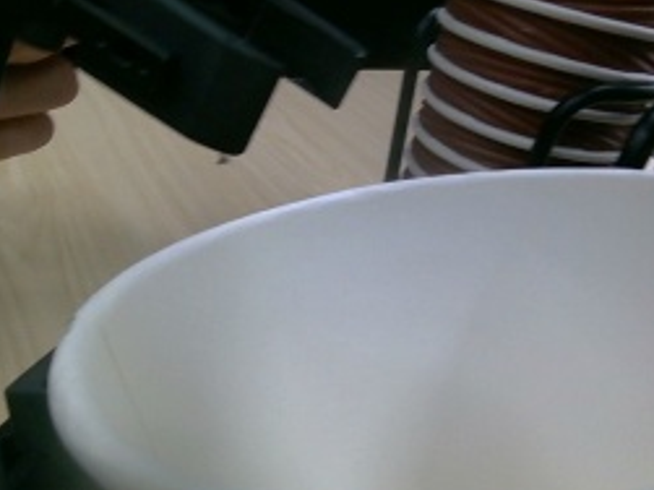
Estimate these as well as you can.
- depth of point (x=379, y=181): 37.9 cm
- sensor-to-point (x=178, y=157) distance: 36.4 cm
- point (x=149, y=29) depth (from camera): 12.3 cm
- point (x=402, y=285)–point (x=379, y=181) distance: 27.9 cm
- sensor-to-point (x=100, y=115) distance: 39.6 cm
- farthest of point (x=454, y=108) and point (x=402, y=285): point (x=454, y=108)
